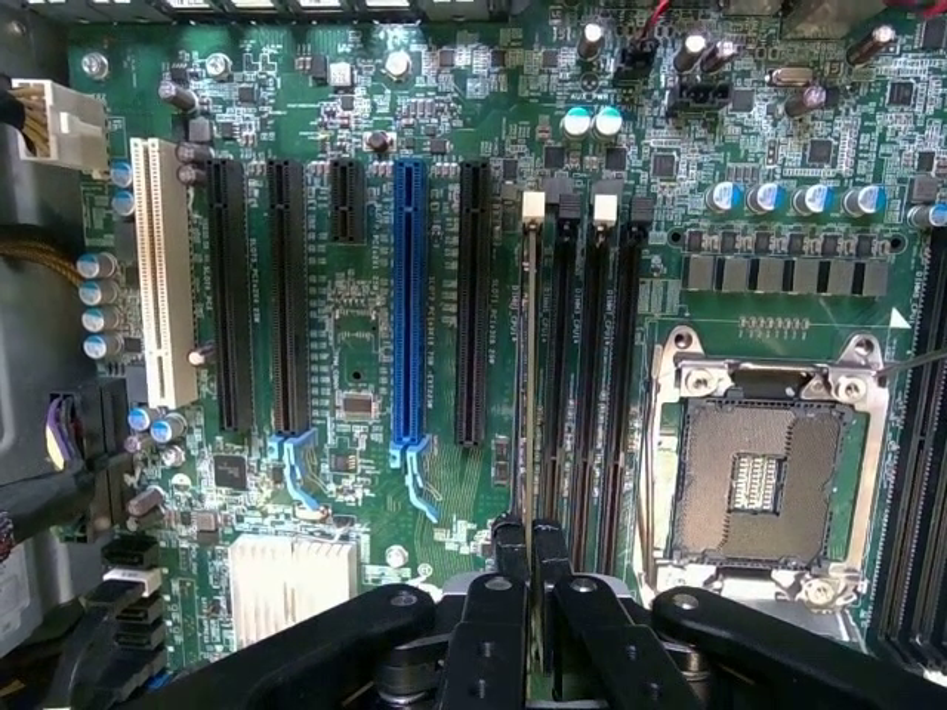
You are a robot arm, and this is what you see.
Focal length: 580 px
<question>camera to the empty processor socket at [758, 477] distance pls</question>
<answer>Its depth is about 19.2 centimeters.</answer>
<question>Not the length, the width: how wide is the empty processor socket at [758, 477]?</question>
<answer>Best guess: 4.9 centimeters.</answer>
